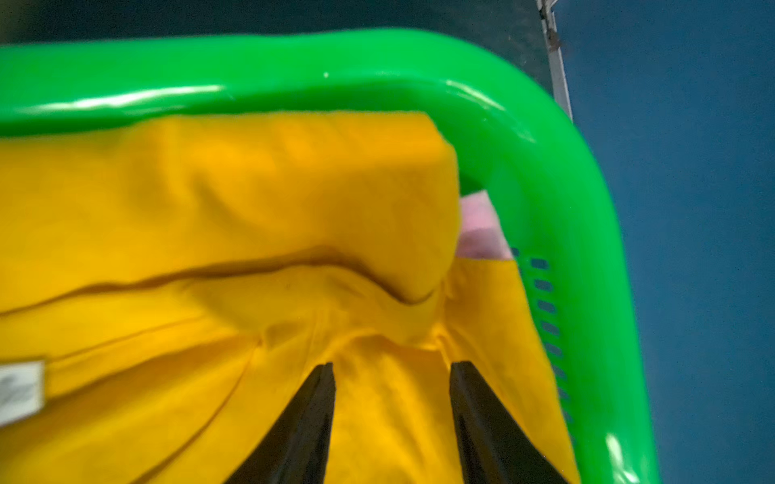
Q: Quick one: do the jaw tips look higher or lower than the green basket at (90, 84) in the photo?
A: The jaw tips are lower in the photo.
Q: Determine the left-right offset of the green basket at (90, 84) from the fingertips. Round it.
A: Approximately 0.08 m to the left.
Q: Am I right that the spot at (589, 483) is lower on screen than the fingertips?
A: Yes.
